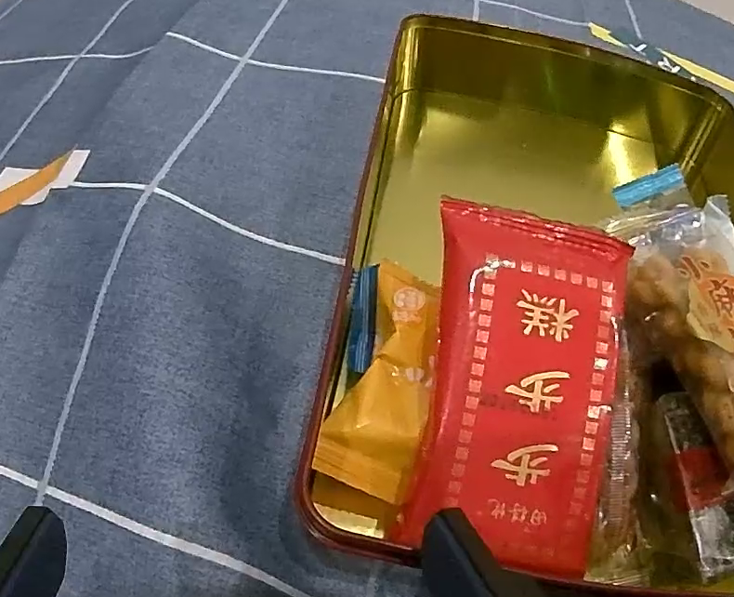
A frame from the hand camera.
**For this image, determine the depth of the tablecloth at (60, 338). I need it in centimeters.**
Approximately 19.0 centimeters.

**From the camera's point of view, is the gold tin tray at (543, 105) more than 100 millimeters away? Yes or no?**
Yes.

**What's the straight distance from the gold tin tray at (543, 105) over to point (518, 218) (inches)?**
Approximately 5.8 inches.

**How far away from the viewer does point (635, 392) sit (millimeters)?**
Approximately 167 millimeters.

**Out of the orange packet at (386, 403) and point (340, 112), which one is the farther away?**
Point (340, 112).

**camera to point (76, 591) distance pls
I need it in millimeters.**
Approximately 146 millimeters.

